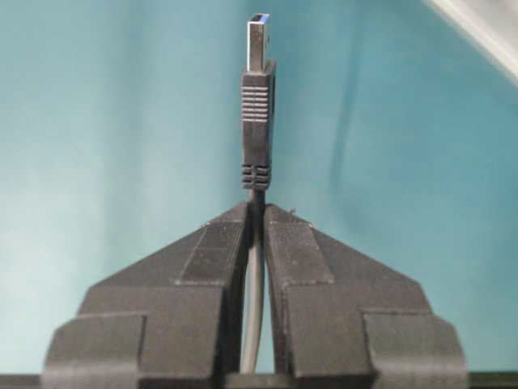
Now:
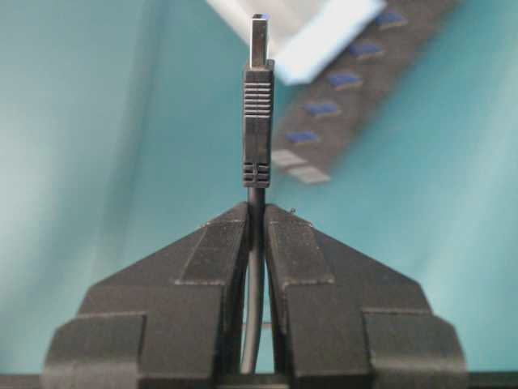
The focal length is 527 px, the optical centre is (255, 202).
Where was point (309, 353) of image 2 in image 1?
on the gripper
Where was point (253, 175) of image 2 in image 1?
moved
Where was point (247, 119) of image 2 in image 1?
moved
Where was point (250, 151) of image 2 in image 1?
moved
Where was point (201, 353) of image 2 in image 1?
on the gripper
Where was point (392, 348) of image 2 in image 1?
on the gripper
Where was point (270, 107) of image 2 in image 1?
moved
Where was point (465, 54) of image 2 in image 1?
out of view
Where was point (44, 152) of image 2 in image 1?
hidden
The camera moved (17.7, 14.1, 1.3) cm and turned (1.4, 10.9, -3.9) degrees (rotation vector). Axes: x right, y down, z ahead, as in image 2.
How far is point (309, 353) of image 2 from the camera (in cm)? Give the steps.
Same point in image 1: it moves with the camera, so can't triangulate
Estimated depth: about 8.1 cm
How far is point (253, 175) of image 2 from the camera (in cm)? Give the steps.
Same point in image 1: it moved, so can't triangulate
Estimated depth: about 14.7 cm
